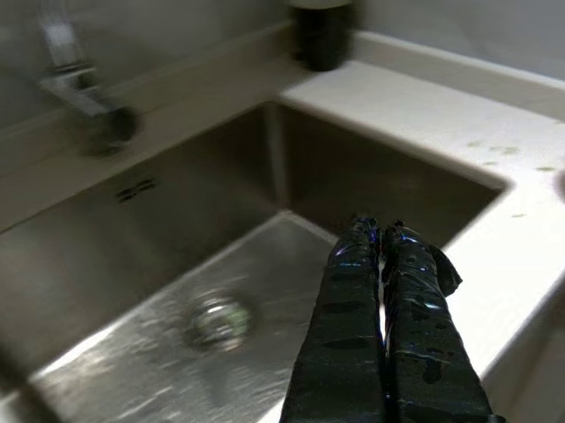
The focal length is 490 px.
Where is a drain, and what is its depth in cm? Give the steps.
Pixel: (221, 316)
Opposite edges: (188, 321), (253, 324)
Span in the image = sqrt((253 - 188)**2 + (324 - 321)**2) = 65 px
Real span ~ 9.5 cm
Distance from the camera = focal length * real span / span in the image = 490 * 9.5 / 65 = 71.6 cm
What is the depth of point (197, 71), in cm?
73.4
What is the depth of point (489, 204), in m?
0.58
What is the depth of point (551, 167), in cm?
55.7
